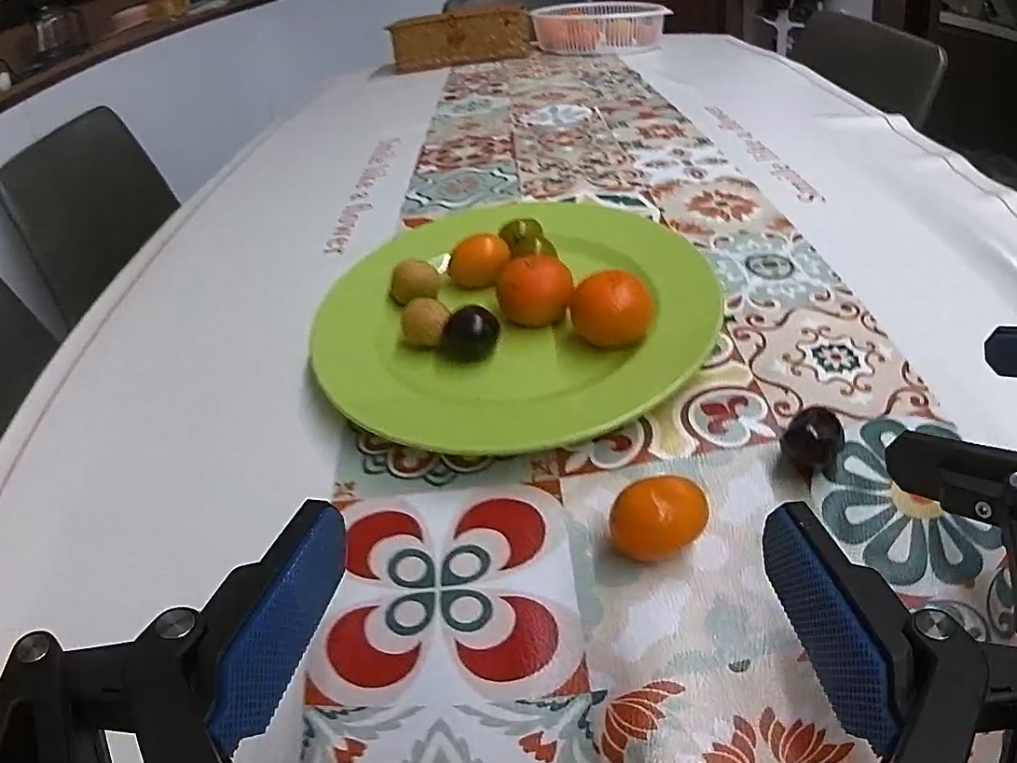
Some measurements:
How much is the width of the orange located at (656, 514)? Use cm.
3.5 cm.
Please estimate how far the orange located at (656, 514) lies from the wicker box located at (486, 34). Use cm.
97.2 cm.
